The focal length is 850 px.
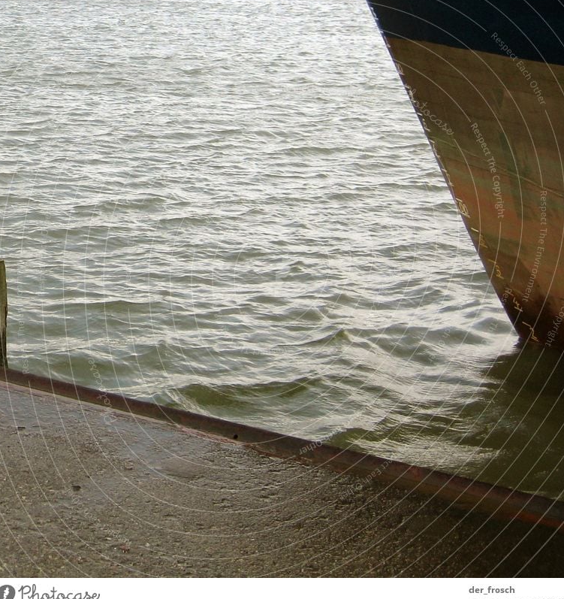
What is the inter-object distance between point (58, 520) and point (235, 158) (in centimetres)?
914

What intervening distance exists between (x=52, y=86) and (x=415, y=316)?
10389 millimetres

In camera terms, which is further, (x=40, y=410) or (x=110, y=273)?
(x=110, y=273)

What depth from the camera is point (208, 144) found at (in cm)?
1233

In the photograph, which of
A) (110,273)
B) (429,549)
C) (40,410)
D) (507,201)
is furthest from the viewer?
(110,273)

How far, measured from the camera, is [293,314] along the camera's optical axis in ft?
23.3

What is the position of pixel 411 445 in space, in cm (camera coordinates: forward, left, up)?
(507, -77, -87)

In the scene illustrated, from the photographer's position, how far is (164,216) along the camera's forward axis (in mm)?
9206

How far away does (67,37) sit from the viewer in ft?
68.3

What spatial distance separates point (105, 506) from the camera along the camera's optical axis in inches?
124

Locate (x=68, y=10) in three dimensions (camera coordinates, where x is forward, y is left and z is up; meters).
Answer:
(25.38, 6.36, 8.62)

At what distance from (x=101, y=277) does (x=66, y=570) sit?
16.4 ft

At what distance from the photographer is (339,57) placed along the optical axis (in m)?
21.3

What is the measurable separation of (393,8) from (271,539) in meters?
3.65

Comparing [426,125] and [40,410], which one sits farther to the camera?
[426,125]

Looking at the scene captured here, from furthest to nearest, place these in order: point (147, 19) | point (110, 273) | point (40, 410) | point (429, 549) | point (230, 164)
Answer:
point (147, 19) → point (230, 164) → point (110, 273) → point (40, 410) → point (429, 549)

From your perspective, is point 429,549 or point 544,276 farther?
point 544,276

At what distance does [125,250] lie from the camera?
27.2 ft

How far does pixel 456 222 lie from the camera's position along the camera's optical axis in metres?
9.61

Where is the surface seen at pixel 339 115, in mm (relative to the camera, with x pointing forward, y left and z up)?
(14705, -998, 3177)

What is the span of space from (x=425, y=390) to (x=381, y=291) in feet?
5.89

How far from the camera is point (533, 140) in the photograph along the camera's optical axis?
15.7 feet

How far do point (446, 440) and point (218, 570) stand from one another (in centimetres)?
263
